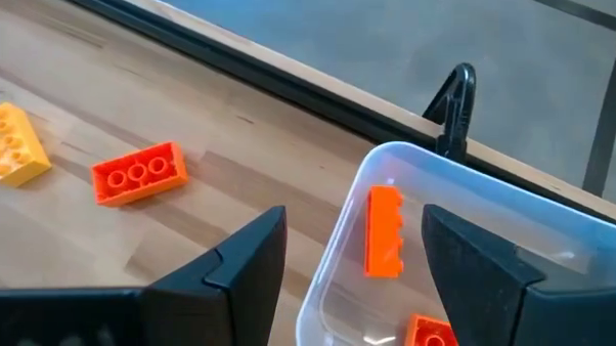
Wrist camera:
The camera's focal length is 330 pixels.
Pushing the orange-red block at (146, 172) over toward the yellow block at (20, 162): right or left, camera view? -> left
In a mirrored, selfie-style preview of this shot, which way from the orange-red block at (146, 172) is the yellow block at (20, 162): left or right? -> right
